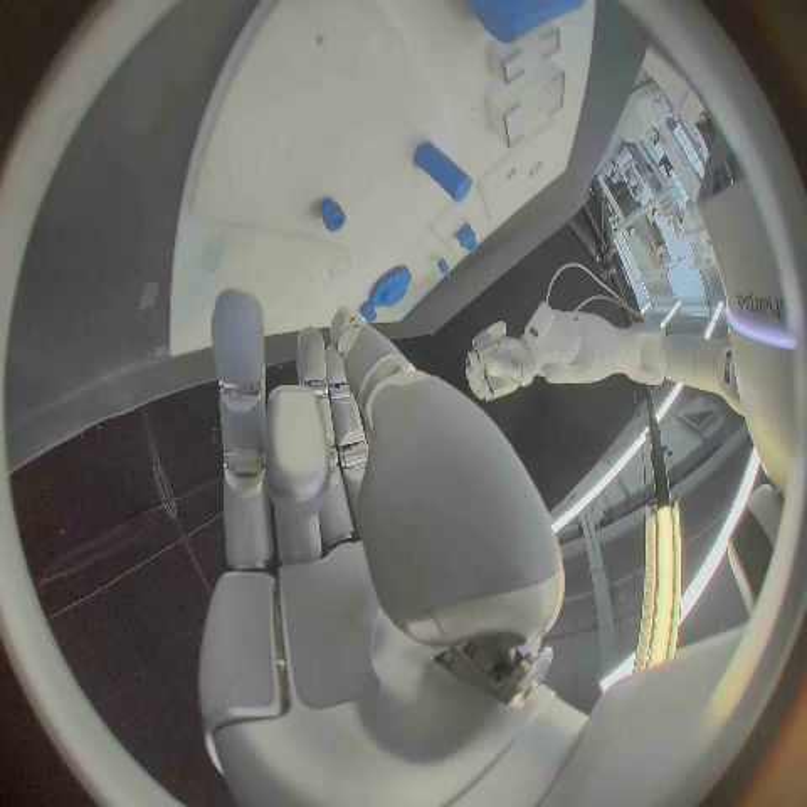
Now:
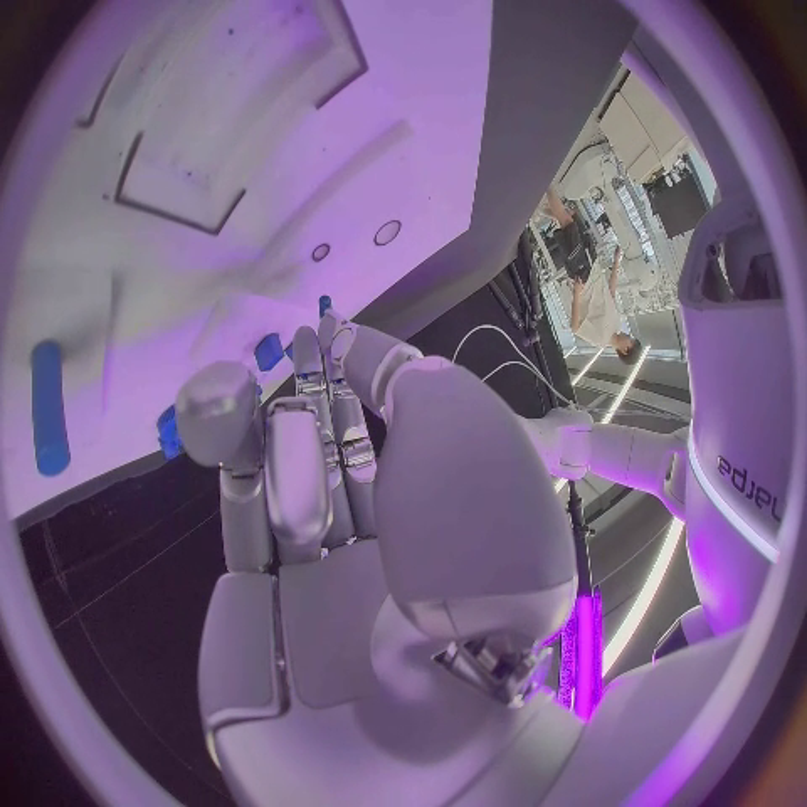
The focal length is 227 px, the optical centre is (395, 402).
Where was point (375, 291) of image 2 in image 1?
[511, 214]
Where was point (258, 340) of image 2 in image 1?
[460, 228]
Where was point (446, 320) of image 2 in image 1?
[534, 258]
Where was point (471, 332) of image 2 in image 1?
[559, 270]
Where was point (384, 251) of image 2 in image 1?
[527, 183]
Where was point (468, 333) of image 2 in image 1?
[554, 269]
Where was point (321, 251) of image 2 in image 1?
[510, 176]
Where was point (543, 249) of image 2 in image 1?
[609, 197]
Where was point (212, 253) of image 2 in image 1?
[480, 161]
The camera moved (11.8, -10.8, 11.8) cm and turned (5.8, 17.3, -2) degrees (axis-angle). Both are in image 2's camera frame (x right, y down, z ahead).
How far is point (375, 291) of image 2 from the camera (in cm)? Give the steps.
Same point in image 1: (511, 214)
Lens distortion: too large to triangulate
Depth ≈ 23.7 cm
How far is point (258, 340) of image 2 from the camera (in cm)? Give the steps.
Same point in image 1: (460, 228)
Lens distortion: too large to triangulate
Depth ≈ 16.2 cm
